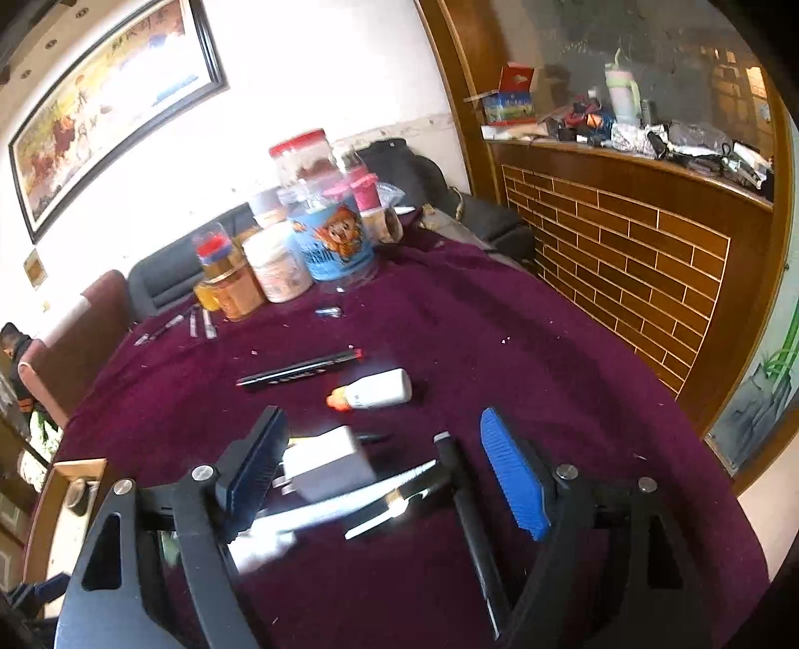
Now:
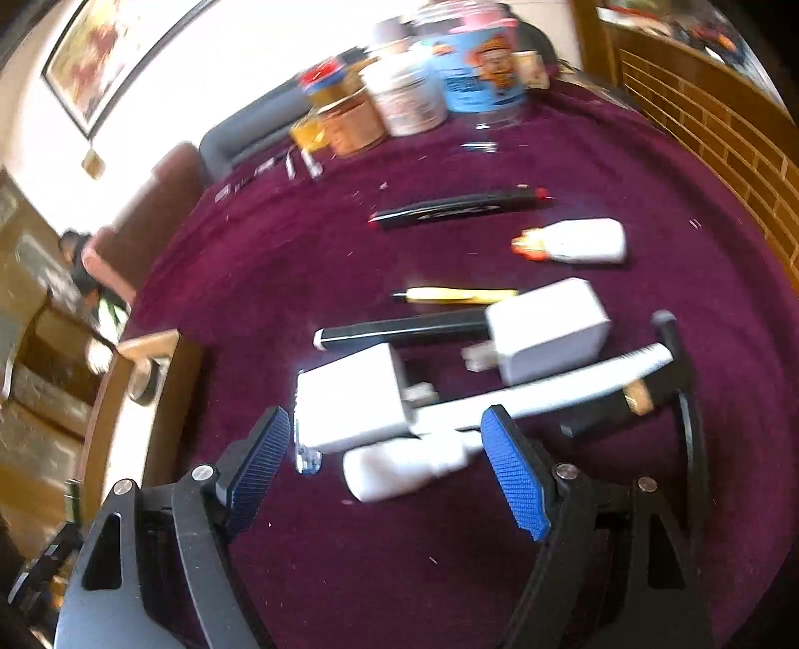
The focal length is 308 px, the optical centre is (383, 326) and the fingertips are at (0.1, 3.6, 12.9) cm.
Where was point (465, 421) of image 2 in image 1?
[280, 527]
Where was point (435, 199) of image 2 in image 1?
[288, 364]
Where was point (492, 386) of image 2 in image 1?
[298, 504]
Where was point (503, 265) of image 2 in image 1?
[322, 417]
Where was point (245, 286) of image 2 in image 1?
[155, 429]
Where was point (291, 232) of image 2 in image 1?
[191, 386]
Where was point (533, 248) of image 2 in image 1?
[339, 402]
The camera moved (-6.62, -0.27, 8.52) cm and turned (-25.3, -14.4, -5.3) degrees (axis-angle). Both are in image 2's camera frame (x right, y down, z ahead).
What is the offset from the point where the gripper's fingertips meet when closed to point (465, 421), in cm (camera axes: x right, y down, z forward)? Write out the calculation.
Same point in image 1: (280, 527)
Lens distortion: too large to triangulate
Depth by eye ≈ 13.8 cm
Right of the camera ≈ 3.9 cm
Down from the camera ≈ 4.5 cm
Offset = (right, down, depth) - fingertips = (3.9, 4.5, 13.8) - (0.1, 3.6, 12.9) = (3.8, 0.9, 0.9) cm
Is that point where the fingertips would close? maybe
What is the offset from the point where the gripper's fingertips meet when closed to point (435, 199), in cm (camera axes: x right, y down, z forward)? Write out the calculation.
Same point in image 1: (288, 364)
Lens distortion: too large to triangulate
Depth by eye ≈ 23.2 cm
Right of the camera ≈ 4.2 cm
Down from the camera ≈ -10.3 cm
Offset = (right, down, depth) - fingertips = (4.2, -10.3, 23.2) - (0.1, 3.6, 12.9) = (4.1, -13.9, 10.3) cm
Is that point where the fingertips would close? no
